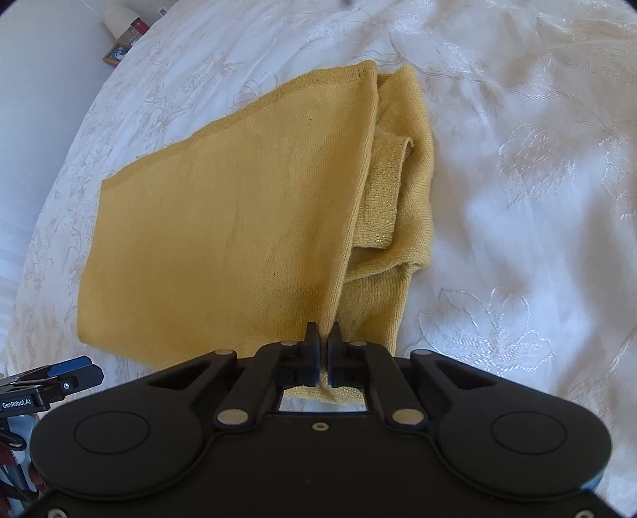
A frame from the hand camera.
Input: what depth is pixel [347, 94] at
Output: Approximately 19.4 cm
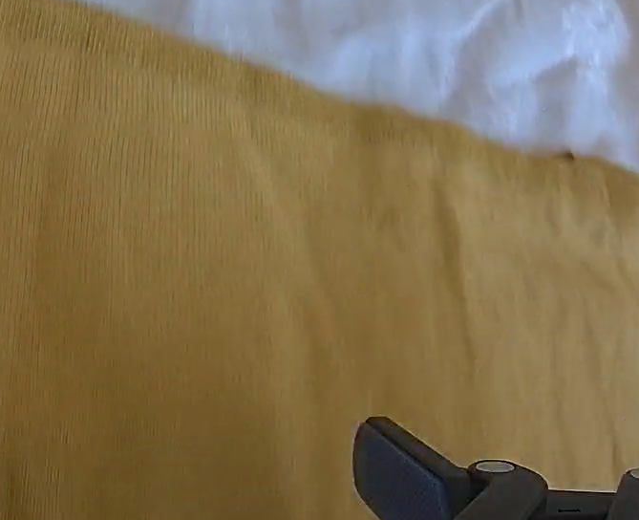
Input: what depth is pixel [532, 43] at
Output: Approximately 32.4 cm
